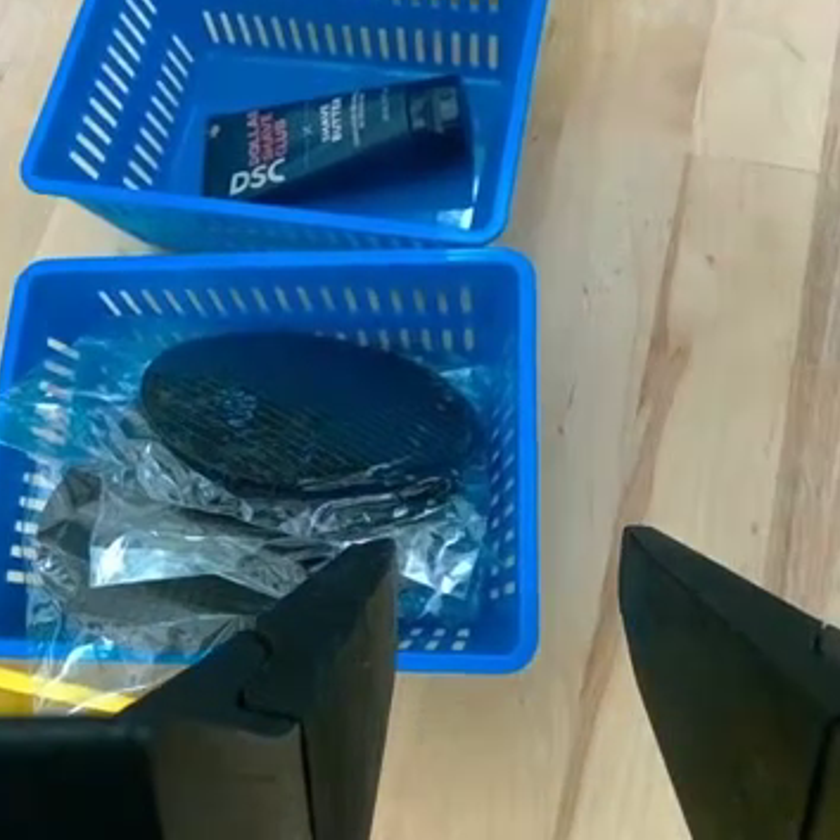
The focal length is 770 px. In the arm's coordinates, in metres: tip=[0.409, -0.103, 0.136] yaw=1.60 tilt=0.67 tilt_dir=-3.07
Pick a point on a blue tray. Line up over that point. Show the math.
Blue tray: at (485, 499)
Going straight down, the gripper lands at: (488, 610)
Gap right in the picture ~ 0.000 m
Gap up in the picture ~ 0.029 m
Picture right, in the arm's axes = (cos(yaw), sin(yaw)) = (cos(1.60), sin(1.60)) = (-0.029, 1.000)
Picture up, in the arm's axes = (-sin(yaw), cos(yaw)) = (-1.000, -0.029)
Move = gap right * picture right + gap up * picture up = 0.000 * (-0.029, 1.000) + 0.029 * (-1.000, -0.029) = (-0.029, -0.001) m
New position = tip + move = (0.409, -0.103) + (-0.029, -0.001) = (0.380, -0.104) m
Distance to move = sqrt((-0.029)**2 + (-0.001)**2) = 0.029 m
Lined up already (within 0.02 m)? 0.029 >= 0.02, so no
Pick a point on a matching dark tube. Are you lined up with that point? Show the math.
Matching dark tube: at (333, 141)
Going straight down, the gripper lands at: (488, 610)
Gap right in the picture ~ -0.049 m
Gap up in the picture ~ 0.164 m
Picture right, in the arm's axes = (cos(yaw), sin(yaw)) = (cos(1.60), sin(1.60)) = (-0.029, 1.000)
Picture up, in the arm's axes = (-sin(yaw), cos(yaw)) = (-1.000, -0.029)
Move = gap right * picture right + gap up * picture up = -0.049 * (-0.029, 1.000) + 0.164 * (-1.000, -0.029) = (-0.163, -0.054) m
New position = tip + move = (0.409, -0.103) + (-0.163, -0.054) = (0.246, -0.157) m
Distance to move = sqrt((-0.163)**2 + (-0.054)**2) = 0.172 m
Lined up (within 0.02 m)? 0.172 >= 0.02, so no
